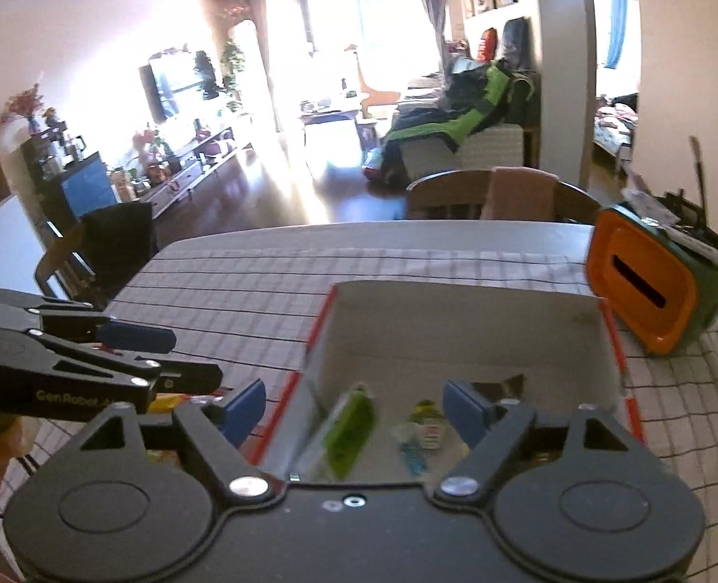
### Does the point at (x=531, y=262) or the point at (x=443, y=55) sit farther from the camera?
The point at (x=443, y=55).

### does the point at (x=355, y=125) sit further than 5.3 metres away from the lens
No.

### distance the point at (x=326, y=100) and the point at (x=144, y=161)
1.91 metres.

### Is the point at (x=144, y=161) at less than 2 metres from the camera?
No.

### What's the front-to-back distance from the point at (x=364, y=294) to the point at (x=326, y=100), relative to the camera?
2.99 metres.

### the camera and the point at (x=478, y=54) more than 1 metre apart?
Yes.

